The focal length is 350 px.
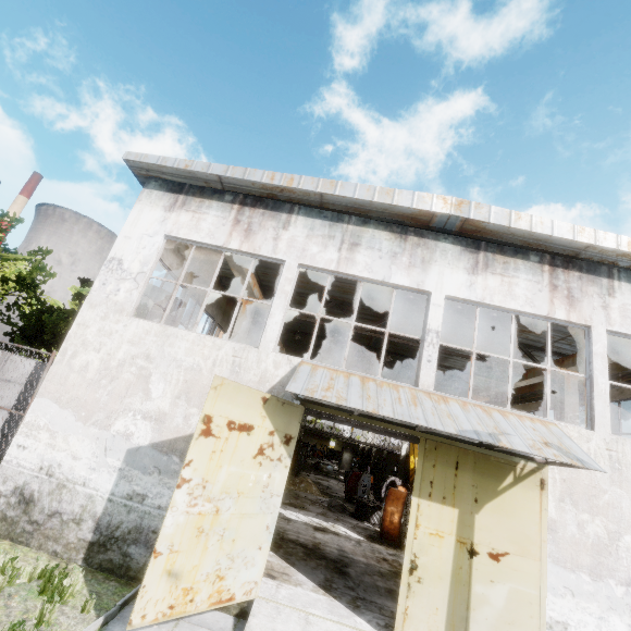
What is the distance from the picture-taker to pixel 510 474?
7940mm

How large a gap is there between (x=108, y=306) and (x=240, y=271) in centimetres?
413

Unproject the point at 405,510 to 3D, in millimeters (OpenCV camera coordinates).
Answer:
(3677, 7982, 14584)

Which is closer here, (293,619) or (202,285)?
(293,619)

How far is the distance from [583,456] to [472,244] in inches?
223

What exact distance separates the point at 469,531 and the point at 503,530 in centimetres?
72

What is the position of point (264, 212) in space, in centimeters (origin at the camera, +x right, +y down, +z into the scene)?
(-152, -311, 1033)

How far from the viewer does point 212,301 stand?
17498 mm

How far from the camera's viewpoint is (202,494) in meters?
6.22

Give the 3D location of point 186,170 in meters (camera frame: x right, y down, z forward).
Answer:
(-3.83, -4.34, 10.18)

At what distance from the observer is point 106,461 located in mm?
8137

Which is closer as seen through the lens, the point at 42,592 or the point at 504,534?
the point at 42,592

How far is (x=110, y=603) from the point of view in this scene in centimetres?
651

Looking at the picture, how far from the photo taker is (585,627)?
7.06m

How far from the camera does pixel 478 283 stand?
9.48 metres

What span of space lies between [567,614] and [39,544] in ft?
36.1

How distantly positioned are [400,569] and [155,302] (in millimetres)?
12341

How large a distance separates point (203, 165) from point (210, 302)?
8.28m

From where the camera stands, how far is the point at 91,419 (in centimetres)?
845

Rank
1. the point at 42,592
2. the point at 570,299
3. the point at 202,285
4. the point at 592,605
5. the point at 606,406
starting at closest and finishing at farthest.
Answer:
the point at 42,592, the point at 592,605, the point at 606,406, the point at 570,299, the point at 202,285

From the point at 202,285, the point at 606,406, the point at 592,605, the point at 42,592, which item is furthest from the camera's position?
the point at 202,285

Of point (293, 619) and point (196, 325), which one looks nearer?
point (293, 619)

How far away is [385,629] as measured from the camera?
7.46 m
